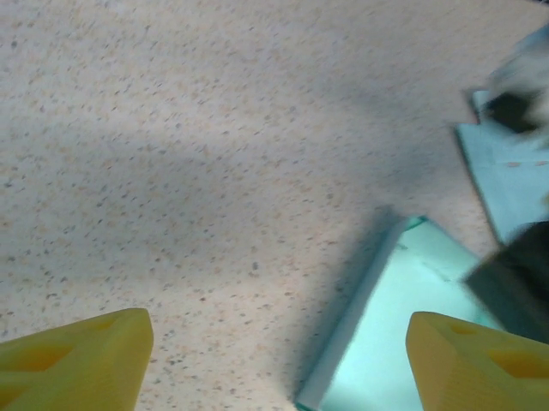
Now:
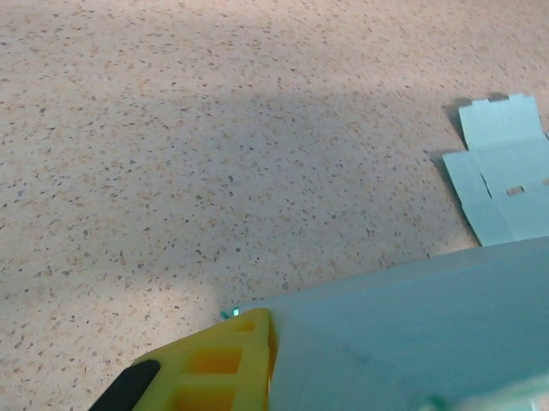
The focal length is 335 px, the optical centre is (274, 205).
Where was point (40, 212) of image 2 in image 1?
[143, 103]
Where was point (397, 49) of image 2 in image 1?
[429, 39]
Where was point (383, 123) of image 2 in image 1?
[413, 93]
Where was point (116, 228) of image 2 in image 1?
[202, 127]
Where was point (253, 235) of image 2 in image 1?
[307, 154]
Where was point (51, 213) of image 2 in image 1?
[151, 106]
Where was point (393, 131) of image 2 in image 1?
[420, 100]
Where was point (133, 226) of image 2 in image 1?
[215, 128]
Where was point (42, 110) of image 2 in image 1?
[147, 28]
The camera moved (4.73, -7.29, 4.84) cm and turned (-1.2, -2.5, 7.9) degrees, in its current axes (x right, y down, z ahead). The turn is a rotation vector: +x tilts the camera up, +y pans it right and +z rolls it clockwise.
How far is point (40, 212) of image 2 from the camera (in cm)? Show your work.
In image 1: (143, 103)
Lens distortion: small
Without the rotation = (143, 103) rotated by (1.2, 2.5, -7.9) degrees = (146, 115)
Parallax in x = 146 - 40 = 106 px
Pixels from centre = 146 - 274 = -128 px
Depth = (focal length × move right - pixels from centre × move ahead) / parallax = (335 × 4.73 - (-128) × 4.84) / 106 = (1584.55 - (-619.52)) / 106 = 2204.07 / 106 = 20.8 cm
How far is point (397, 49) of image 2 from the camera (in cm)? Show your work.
In image 1: (429, 39)
Lens distortion: small
Without the rotation = (429, 39) rotated by (1.2, 2.5, -7.9) degrees = (423, 5)
Parallax in y = 5 - 49 = -44 px
Pixels from centre = 5 - 205 = -200 px
Depth = (focal length × move down - pixels from centre × move ahead) / parallax = (335 × (-7.29) - (-200) × 4.84) / (-44) = (-2442.15 - (-968)) / (-44) = -1474.15 / (-44) = 33.5 cm
